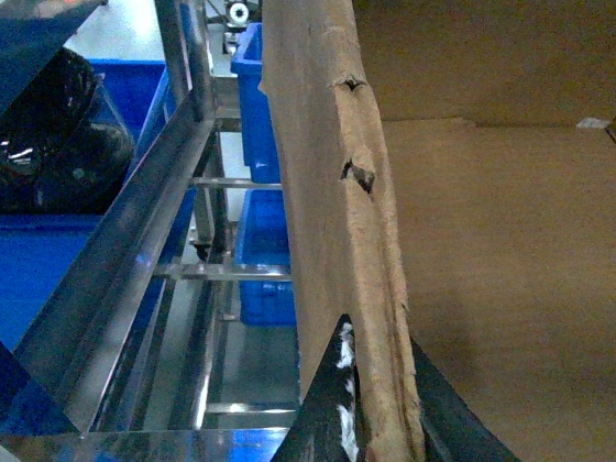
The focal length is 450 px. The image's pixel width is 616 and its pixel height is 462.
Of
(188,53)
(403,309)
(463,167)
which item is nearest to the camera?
(403,309)

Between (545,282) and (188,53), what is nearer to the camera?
(545,282)

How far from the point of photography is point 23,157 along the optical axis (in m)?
0.652

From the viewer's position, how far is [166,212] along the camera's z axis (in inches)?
24.31

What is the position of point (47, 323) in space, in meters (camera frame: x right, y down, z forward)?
(-0.208, 0.074, 0.364)

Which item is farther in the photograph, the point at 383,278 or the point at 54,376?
the point at 54,376

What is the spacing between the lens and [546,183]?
0.353 meters

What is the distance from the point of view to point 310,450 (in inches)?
2.43

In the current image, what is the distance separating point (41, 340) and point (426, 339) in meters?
0.294

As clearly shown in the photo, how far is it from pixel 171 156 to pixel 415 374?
2.312 feet

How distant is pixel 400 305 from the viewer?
0.077m

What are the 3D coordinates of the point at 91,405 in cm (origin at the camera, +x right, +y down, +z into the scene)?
(-17.6, 14.3, 37.0)

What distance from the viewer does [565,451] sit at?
246 mm

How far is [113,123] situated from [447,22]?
0.616m

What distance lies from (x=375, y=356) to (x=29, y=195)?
2.370 ft

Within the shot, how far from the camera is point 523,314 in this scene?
290 millimetres

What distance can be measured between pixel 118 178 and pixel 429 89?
0.559 metres

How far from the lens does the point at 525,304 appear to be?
0.967 feet

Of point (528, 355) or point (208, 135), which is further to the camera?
point (208, 135)

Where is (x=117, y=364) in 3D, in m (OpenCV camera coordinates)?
(-0.171, 0.120, 0.407)

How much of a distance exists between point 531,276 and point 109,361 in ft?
1.180

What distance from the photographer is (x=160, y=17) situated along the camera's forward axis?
31.47 inches

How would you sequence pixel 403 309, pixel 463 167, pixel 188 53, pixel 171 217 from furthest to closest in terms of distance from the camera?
pixel 188 53
pixel 171 217
pixel 463 167
pixel 403 309
